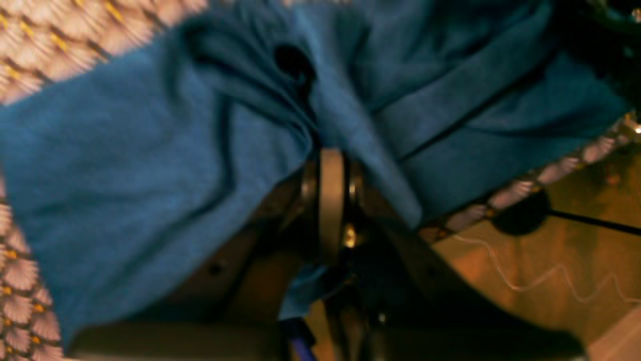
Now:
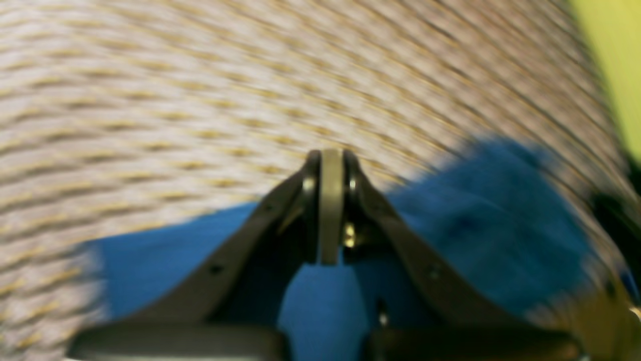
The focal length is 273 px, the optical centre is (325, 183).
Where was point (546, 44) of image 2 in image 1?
out of view
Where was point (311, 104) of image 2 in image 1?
out of view
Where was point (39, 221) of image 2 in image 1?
out of view
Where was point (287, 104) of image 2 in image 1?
out of view
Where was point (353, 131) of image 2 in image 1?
out of view
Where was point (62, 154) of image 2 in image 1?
out of view
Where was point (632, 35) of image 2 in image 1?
out of view
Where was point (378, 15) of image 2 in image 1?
out of view
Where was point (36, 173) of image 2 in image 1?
out of view
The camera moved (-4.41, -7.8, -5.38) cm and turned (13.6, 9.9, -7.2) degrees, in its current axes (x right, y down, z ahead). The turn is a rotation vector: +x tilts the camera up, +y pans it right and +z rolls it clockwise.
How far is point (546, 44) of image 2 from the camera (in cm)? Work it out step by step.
Match in image 1: out of view, so can't triangulate
Depth by eye ≈ 32.5 cm
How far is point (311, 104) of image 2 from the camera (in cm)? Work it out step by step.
Match in image 1: out of view, so can't triangulate
Depth by eye ≈ 23.6 cm
